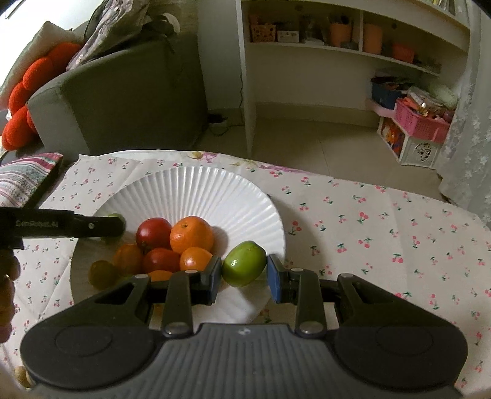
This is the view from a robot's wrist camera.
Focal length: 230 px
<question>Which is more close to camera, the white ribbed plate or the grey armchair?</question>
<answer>The white ribbed plate.</answer>
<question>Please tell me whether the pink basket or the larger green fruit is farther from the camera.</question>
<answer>The pink basket.</answer>
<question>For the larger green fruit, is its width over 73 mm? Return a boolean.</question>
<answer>False</answer>
